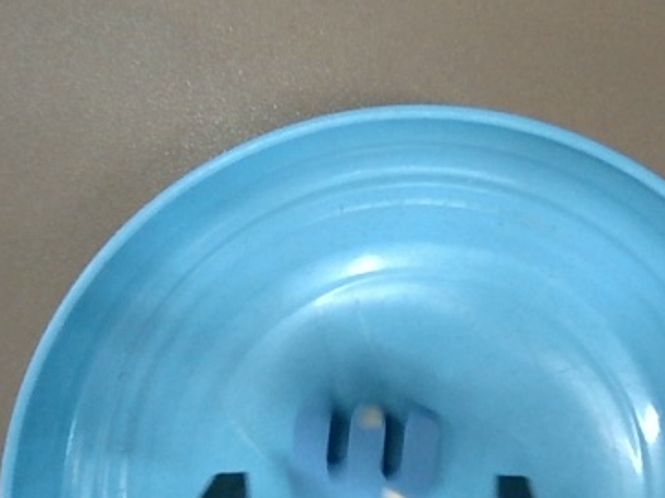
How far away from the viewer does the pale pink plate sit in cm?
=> I don't see a pale pink plate.
